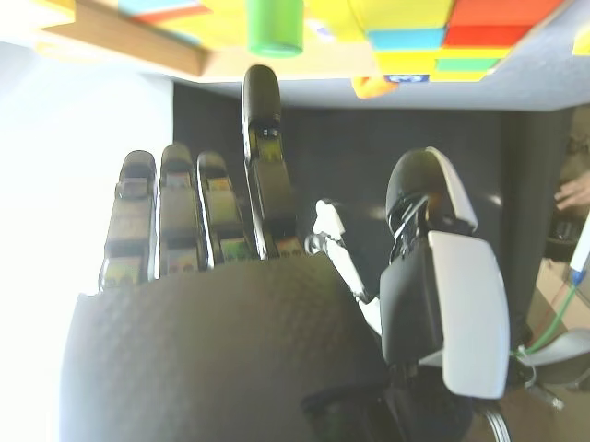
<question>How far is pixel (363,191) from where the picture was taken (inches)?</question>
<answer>roughly 27 inches</answer>
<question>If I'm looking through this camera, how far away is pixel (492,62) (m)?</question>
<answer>roughly 0.14 metres</answer>
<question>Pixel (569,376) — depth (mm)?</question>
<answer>roughly 385 millimetres</answer>
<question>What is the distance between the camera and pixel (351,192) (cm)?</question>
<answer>roughly 68 centimetres</answer>
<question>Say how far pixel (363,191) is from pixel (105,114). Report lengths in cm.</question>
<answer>roughly 51 centimetres</answer>
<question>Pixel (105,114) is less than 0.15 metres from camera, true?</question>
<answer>nope</answer>
